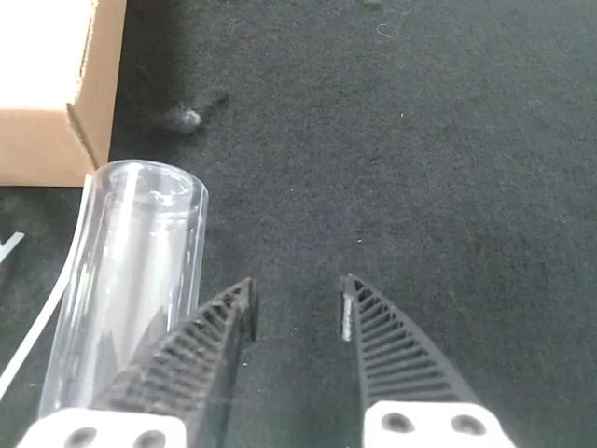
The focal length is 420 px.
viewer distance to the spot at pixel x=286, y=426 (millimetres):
166
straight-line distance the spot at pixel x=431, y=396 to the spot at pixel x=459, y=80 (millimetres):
197
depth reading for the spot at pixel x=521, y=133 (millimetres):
229
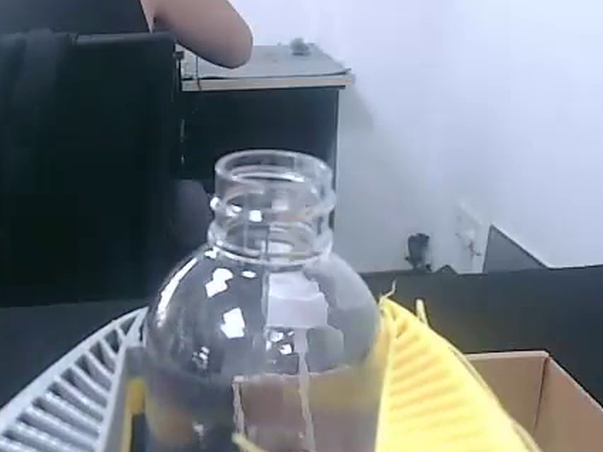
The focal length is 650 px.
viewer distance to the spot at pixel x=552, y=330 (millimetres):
482
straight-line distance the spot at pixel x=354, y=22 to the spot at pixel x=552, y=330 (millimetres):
1375
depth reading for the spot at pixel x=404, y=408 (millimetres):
99
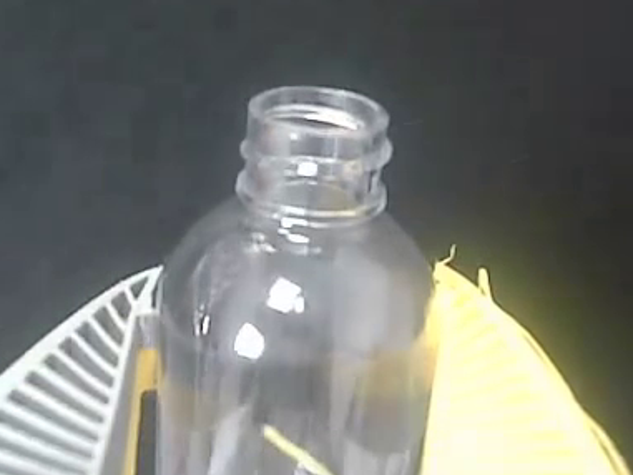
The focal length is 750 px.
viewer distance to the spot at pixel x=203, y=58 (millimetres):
292
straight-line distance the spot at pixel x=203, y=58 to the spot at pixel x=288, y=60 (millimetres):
34
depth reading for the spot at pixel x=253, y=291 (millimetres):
110
